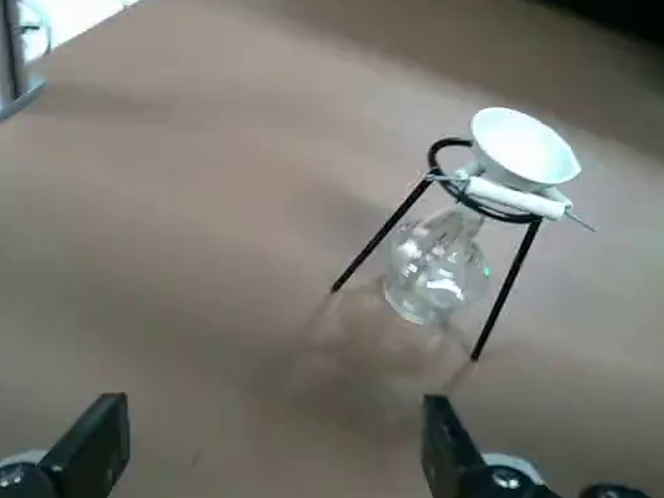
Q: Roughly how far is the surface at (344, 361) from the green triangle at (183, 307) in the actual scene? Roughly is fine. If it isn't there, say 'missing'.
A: missing
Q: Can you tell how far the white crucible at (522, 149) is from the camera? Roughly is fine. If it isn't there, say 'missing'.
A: 291 mm.
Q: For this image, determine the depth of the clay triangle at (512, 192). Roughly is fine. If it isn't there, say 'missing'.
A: Estimated at 281 mm.
